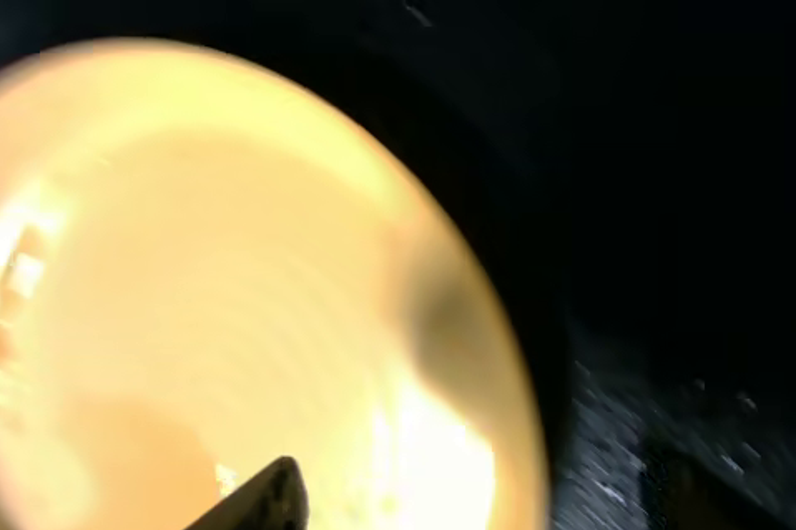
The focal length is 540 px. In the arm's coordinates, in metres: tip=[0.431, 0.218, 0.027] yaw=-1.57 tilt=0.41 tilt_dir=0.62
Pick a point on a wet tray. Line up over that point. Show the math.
Wet tray: at (599, 434)
Spot straight below the gripper: (491, 436)
Gap right in the picture: about 0.024 m
Gap up in the picture: about 0.003 m
Picture right, in the arm's axes = (cos(yaw), sin(yaw)) = (cos(-1.57), sin(-1.57)) = (0.001, -1.000)
Picture up, in the arm's axes = (-sin(yaw), cos(yaw)) = (1.000, 0.001)
Move = gap right * picture right + gap up * picture up = 0.024 * (0.001, -1.000) + 0.003 * (1.000, 0.001) = (0.003, -0.024) m
New position = tip + move = (0.431, 0.218) + (0.003, -0.024) = (0.434, 0.194) m
Length of the move = sqrt(0.003^2 + (-0.024)^2) = 0.024 m
Lined up before the move (within 0.02 m)? 0.024 >= 0.02, so no
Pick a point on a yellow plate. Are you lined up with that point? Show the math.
Yellow plate: at (218, 299)
Spot straight below the gripper: (491, 436)
Gap right in the picture: about -0.071 m
Gap up in the picture: about 0.030 m
Picture right, in the arm's axes = (cos(yaw), sin(yaw)) = (cos(-1.57), sin(-1.57)) = (0.001, -1.000)
Picture up, in the arm's axes = (-sin(yaw), cos(yaw)) = (1.000, 0.001)
Move = gap right * picture right + gap up * picture up = -0.071 * (0.001, -1.000) + 0.030 * (1.000, 0.001) = (0.030, 0.071) m
New position = tip + move = (0.431, 0.218) + (0.030, 0.071) = (0.461, 0.289) m
Length of the move = sqrt(0.030^2 + 0.071^2) = 0.077 m
Lined up (within 0.02 m)? 0.077 >= 0.02, so no
